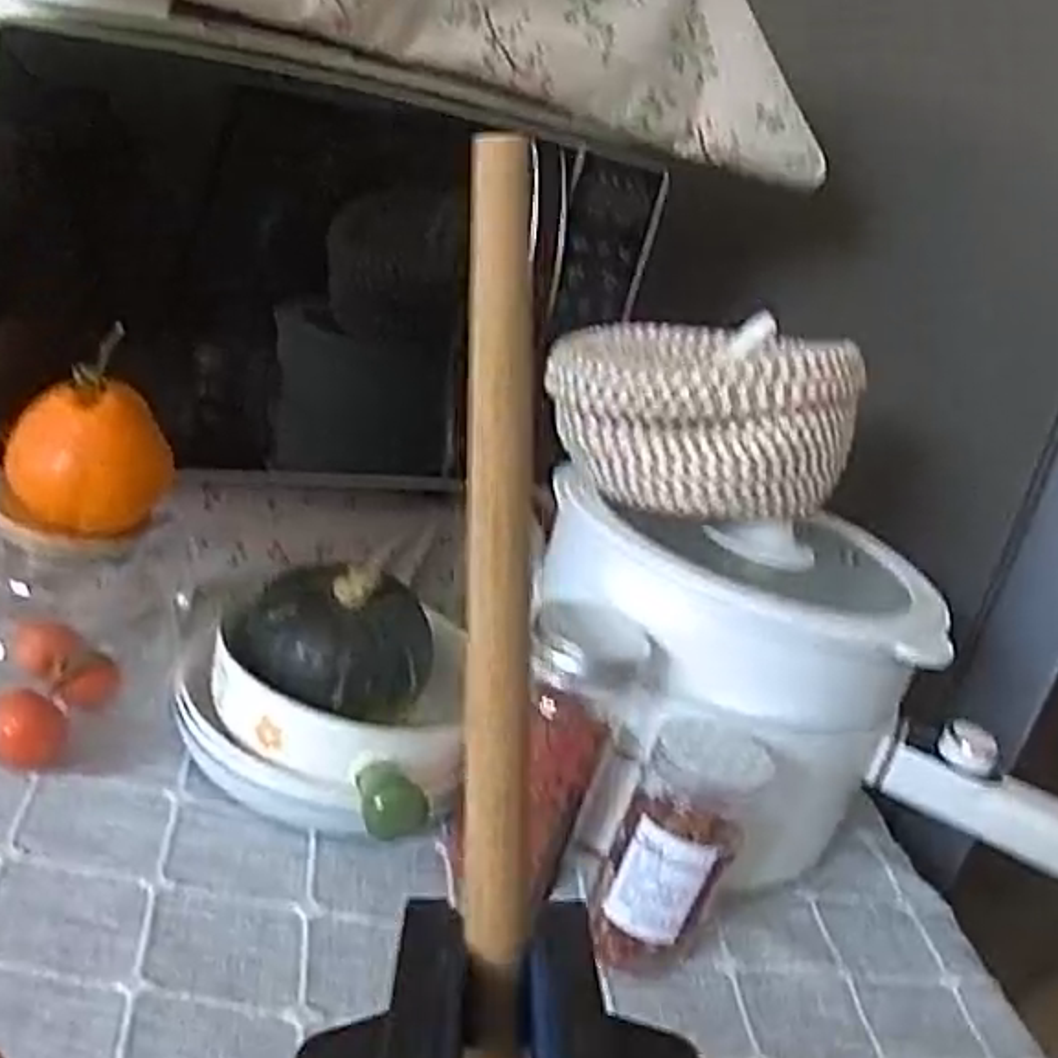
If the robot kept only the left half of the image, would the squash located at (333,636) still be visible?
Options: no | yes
yes
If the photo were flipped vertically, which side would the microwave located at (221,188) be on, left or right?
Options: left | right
left
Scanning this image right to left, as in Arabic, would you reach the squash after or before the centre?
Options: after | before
after
